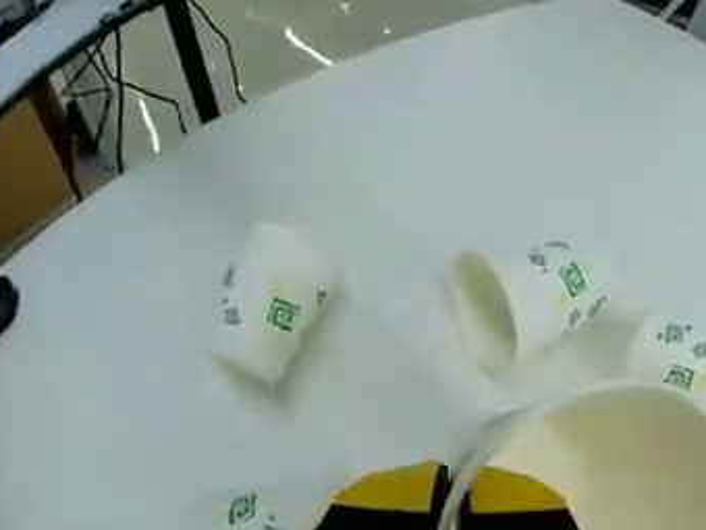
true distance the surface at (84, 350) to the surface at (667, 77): 73.0cm
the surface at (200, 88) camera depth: 62.0cm
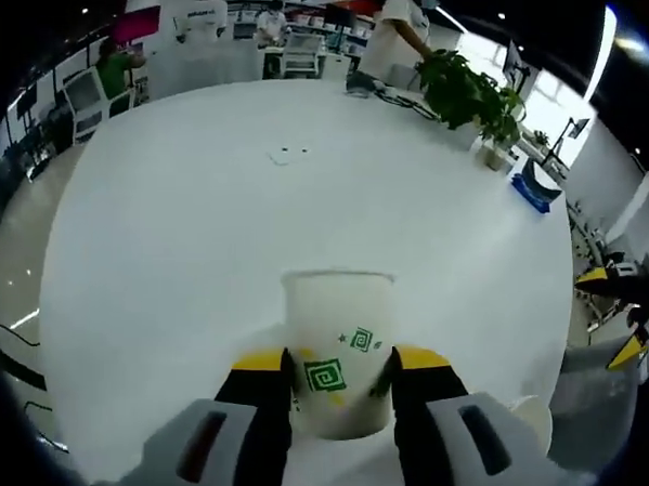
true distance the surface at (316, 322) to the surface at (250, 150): 35.2cm
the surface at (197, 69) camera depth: 54.5cm
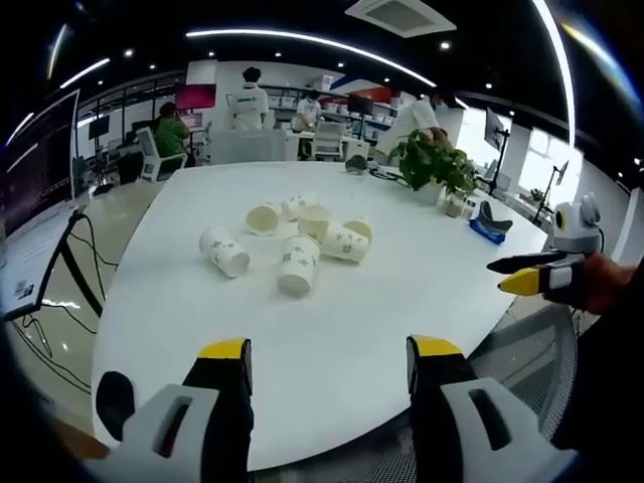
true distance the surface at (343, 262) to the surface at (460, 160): 69.9cm
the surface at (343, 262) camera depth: 44.5cm
